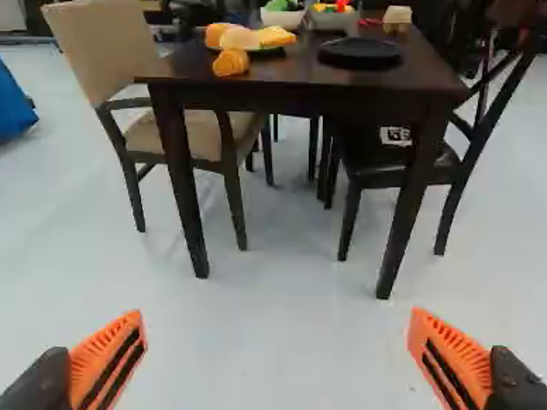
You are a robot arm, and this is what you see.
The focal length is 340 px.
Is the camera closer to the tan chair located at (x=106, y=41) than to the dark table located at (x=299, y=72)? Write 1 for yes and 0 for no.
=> 0
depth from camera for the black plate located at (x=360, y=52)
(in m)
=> roughly 1.00 metres
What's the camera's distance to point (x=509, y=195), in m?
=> roughly 1.74 metres
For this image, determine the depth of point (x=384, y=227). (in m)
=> roughly 1.52 metres
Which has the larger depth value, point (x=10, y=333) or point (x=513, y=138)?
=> point (x=513, y=138)
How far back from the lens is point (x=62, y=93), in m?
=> roughly 3.12 metres
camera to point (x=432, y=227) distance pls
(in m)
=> roughly 1.53 metres
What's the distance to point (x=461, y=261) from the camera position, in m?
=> roughly 1.35 metres
